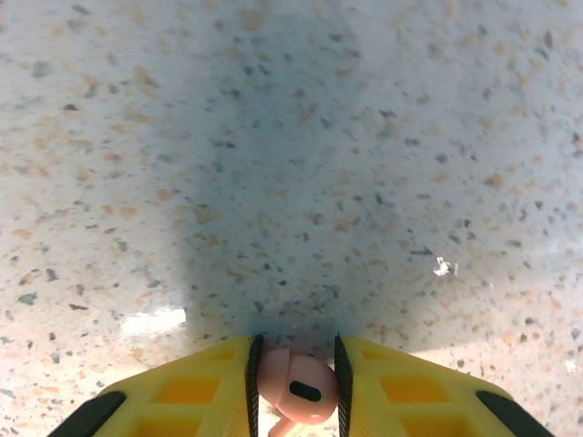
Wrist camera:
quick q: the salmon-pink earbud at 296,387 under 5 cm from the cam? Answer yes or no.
no

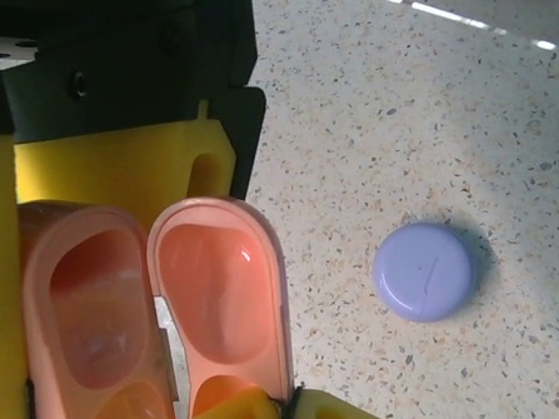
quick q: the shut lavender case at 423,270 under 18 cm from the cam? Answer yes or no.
no

